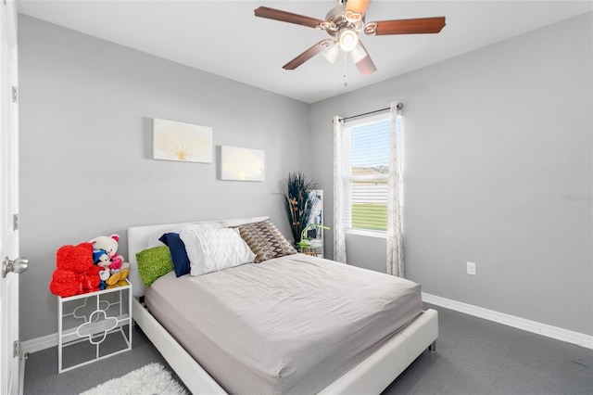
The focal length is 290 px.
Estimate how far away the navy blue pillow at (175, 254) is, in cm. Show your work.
Opposite edges: (167, 232), (187, 274)
Actual size ≈ 40.4 cm
Size in the image = √((187 − 167)² + (274 − 232)²) = 47 px
Distance from the camera = focal length × actual size / size in the image = 290 × 40.4 / 47 = 249.3 cm
